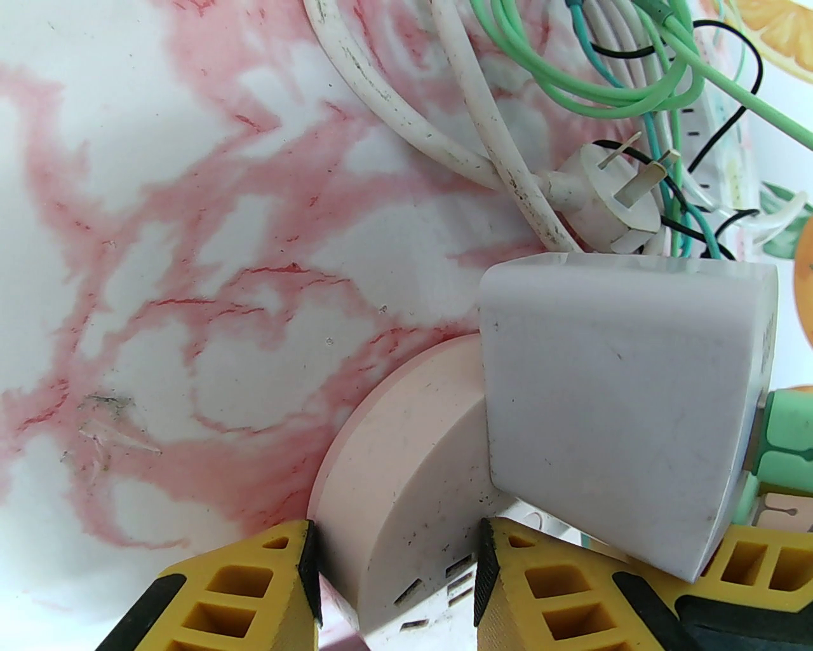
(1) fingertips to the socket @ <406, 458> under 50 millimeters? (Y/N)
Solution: Y.
